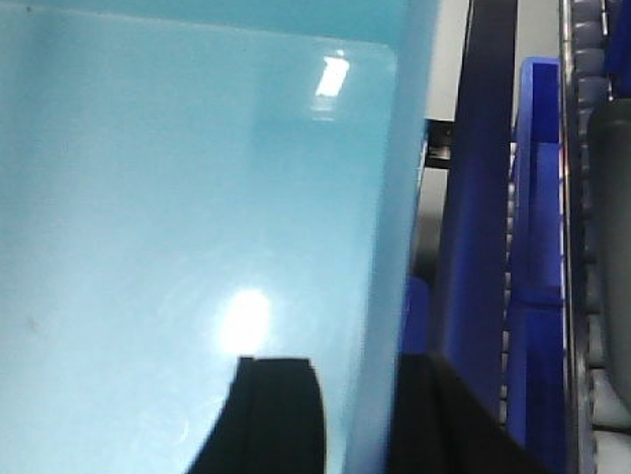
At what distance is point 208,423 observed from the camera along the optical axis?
215 millimetres

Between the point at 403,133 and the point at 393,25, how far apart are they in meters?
0.13

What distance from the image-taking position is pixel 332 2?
229 millimetres

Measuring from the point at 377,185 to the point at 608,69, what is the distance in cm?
36.7

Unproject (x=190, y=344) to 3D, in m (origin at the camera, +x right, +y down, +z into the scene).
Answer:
(-0.037, 0.032, 0.208)

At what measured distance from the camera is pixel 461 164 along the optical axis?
46.3 centimetres

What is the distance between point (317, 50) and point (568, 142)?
0.33 m

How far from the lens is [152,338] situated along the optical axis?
0.677 ft

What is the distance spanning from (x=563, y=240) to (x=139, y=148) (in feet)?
1.14

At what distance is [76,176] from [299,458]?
0.15 meters

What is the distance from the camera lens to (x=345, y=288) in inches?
8.85

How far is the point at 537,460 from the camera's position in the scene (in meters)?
0.08

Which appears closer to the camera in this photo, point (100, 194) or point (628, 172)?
point (100, 194)

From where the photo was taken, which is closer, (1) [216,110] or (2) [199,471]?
(2) [199,471]

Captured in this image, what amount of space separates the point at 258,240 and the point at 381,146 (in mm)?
56

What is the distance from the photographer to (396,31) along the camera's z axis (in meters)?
0.24

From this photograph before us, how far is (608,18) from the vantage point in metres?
0.57

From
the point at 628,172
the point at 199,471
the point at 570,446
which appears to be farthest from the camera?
the point at 628,172

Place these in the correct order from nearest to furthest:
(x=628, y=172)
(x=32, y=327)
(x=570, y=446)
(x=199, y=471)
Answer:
(x=199, y=471) < (x=32, y=327) < (x=570, y=446) < (x=628, y=172)

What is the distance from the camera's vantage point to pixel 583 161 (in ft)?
1.61

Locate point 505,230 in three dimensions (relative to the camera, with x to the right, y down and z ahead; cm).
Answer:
(12.1, -0.4, 43.4)

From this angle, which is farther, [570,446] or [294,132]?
[570,446]

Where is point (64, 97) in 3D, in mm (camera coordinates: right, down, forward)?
(-78, -43, 215)
